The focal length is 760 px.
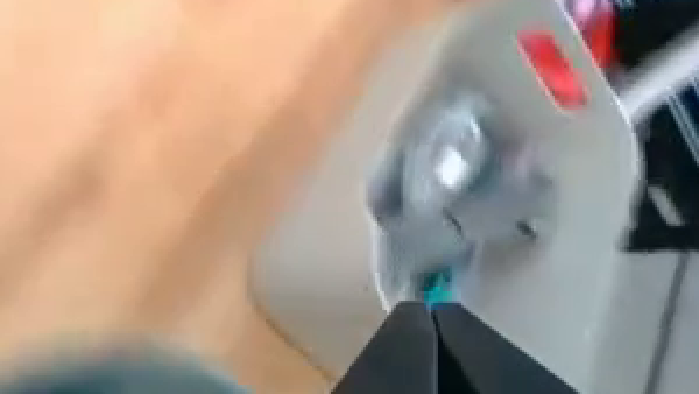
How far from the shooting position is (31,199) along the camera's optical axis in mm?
255

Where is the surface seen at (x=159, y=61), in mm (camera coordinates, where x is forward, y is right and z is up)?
(298, -75, 53)

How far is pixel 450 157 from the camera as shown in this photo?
0.365 metres

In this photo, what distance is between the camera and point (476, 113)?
40.0 cm

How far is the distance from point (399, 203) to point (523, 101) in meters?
0.105

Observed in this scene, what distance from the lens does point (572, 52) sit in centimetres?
38.4

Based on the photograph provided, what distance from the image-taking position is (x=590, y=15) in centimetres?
47.1

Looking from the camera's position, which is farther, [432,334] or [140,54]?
[140,54]

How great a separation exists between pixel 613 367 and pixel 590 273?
78.39 inches

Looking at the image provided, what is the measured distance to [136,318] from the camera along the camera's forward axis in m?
0.277

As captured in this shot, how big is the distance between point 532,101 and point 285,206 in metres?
0.157

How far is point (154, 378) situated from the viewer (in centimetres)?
28.0

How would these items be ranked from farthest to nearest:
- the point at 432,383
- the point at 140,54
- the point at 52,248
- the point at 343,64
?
the point at 343,64 > the point at 140,54 > the point at 52,248 > the point at 432,383

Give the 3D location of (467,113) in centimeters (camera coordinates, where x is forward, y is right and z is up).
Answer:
(39.1, 6.1, 4.3)

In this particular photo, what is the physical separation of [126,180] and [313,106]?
105 millimetres

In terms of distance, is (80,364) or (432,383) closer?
(432,383)

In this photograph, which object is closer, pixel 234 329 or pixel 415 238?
pixel 234 329

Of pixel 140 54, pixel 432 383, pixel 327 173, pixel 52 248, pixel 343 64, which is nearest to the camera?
pixel 432 383

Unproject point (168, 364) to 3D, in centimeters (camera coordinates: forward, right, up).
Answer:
(28.4, -6.8, -6.3)

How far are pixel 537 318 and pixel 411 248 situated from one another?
0.249ft

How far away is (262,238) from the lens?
324mm

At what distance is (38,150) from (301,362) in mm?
143

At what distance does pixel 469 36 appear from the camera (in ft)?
1.190
